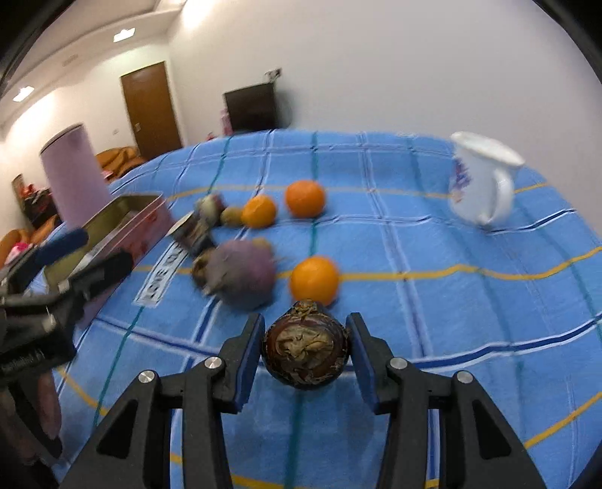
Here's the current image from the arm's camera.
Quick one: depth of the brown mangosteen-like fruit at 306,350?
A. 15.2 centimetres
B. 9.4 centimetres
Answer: B
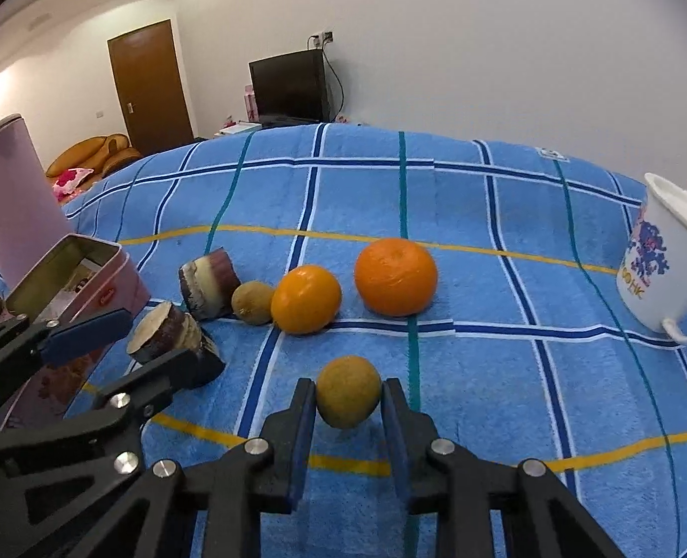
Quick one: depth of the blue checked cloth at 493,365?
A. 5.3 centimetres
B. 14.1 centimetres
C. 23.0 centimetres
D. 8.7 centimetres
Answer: B
